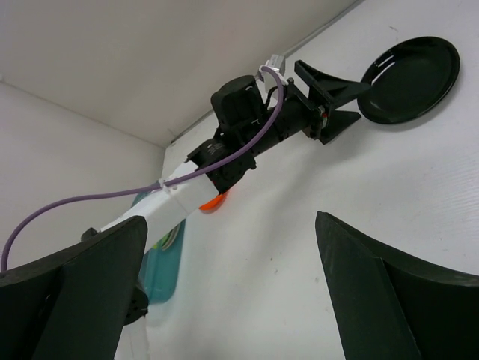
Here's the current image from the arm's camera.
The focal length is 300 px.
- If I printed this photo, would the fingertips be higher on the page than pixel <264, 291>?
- Yes.
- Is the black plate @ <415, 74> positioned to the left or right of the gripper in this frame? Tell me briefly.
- From what I can see, right.
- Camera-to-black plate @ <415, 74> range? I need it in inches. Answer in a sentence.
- The black plate @ <415, 74> sits about 17.8 inches away.
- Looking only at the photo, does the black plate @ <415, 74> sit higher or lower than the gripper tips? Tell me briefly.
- The black plate @ <415, 74> is higher in the photo.
